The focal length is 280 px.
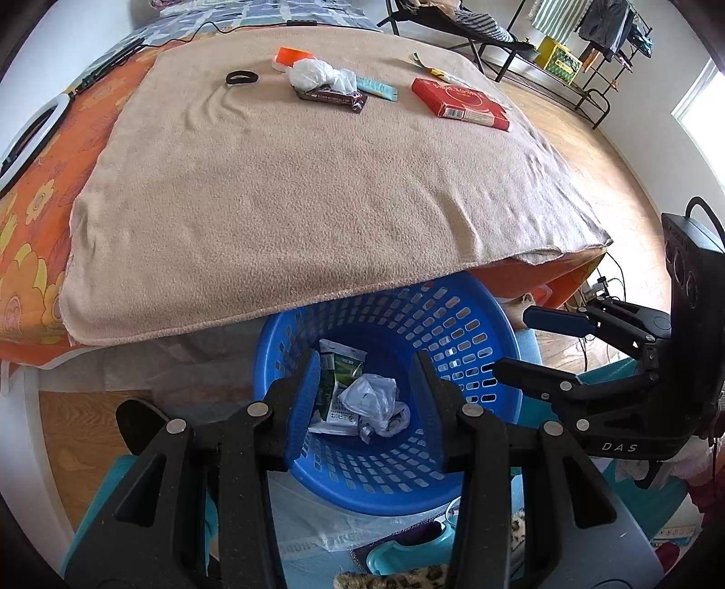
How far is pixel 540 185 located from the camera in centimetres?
29.6

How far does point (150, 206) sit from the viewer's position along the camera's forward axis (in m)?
0.165

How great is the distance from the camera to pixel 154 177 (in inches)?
6.84

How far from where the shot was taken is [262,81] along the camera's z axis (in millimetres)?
250

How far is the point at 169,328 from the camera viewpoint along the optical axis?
15.1 centimetres

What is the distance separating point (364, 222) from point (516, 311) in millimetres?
503

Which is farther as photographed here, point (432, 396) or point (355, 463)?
point (355, 463)

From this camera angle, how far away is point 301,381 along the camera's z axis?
0.309 ft

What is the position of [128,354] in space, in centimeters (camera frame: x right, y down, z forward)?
(-43.1, 12.7, 36.6)

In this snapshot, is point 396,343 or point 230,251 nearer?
point 230,251

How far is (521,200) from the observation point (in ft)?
0.867

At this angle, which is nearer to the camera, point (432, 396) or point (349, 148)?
point (432, 396)

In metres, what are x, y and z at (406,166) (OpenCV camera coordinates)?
(0.039, -0.108, 0.235)

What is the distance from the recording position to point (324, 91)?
240mm

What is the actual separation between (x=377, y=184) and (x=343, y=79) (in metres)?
0.146

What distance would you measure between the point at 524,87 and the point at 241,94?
7.193 ft

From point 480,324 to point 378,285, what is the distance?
15.9 cm
